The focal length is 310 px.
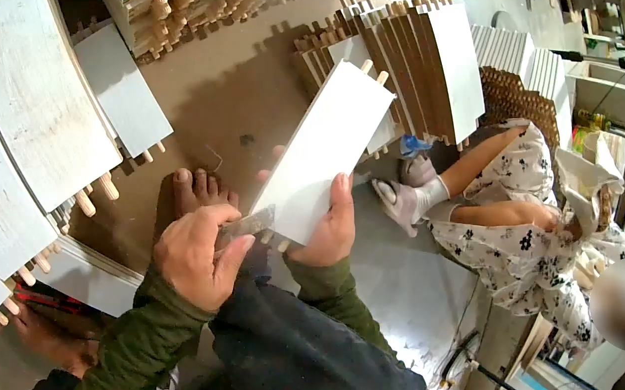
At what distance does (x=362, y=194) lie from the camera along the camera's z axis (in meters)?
0.80

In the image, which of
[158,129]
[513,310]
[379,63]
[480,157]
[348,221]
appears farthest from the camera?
[513,310]

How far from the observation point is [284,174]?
0.28m

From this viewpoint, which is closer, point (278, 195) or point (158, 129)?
point (278, 195)

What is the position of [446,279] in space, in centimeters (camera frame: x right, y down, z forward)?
(61.0, 37.2, 124.7)

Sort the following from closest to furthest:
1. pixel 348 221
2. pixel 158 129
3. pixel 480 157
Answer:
1. pixel 348 221
2. pixel 158 129
3. pixel 480 157

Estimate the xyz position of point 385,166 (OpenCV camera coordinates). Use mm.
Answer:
(192, -76, 781)

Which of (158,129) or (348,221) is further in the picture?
(158,129)

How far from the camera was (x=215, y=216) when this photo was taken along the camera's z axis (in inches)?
9.46

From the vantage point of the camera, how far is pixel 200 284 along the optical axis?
233mm

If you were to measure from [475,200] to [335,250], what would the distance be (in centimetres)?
66.3

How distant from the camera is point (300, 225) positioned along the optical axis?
0.953ft

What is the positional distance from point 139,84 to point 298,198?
0.25 metres

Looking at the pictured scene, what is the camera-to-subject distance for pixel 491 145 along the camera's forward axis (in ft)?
2.21

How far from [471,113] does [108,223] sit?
0.55 m

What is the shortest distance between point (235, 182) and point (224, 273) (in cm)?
23.1

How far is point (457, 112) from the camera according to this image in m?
0.38

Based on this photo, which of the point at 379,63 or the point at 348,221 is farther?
the point at 379,63

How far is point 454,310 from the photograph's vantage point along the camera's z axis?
55.72 inches

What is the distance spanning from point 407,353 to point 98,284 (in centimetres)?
134.9

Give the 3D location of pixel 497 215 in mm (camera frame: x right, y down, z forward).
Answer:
(456, 43, 650)

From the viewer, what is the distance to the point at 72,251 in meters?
0.32

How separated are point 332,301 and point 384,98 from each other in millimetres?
206
